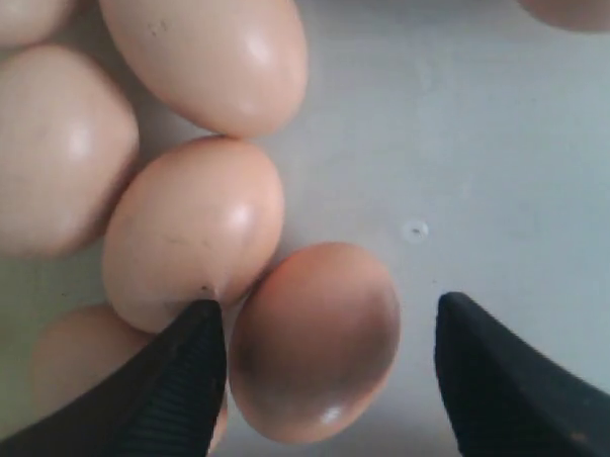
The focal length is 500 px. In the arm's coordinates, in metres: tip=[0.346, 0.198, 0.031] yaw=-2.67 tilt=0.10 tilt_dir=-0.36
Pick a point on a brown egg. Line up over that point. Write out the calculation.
Brown egg: at (316, 338)
Going straight down, the gripper lands at: (328, 334)
Gap right in the picture ≈ -0.002 m
Gap up in the picture ≈ 0.002 m
Picture right, in the arm's axes = (cos(yaw), sin(yaw)) = (cos(-2.67), sin(-2.67)) = (-0.891, -0.454)
Picture up, in the arm's axes = (-sin(yaw), cos(yaw)) = (0.454, -0.891)
Move = gap right × picture right + gap up × picture up = -0.002 × (-0.891, -0.454) + 0.002 × (0.454, -0.891) = (0.003, -0.001) m
New position = tip + move = (0.346, 0.198) + (0.003, -0.001) = (0.349, 0.197) m
Length of the move = √(0.003² + (-0.001)²) = 0.003 m
Already lined up (within 0.02 m)? 0.003 < 0.02, so yes
